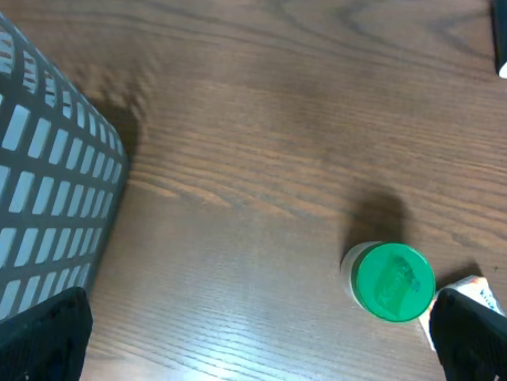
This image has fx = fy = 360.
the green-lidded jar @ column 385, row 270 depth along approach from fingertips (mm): 168
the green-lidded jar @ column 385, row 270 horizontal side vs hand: right
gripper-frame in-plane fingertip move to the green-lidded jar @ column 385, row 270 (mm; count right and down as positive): [108, 128]
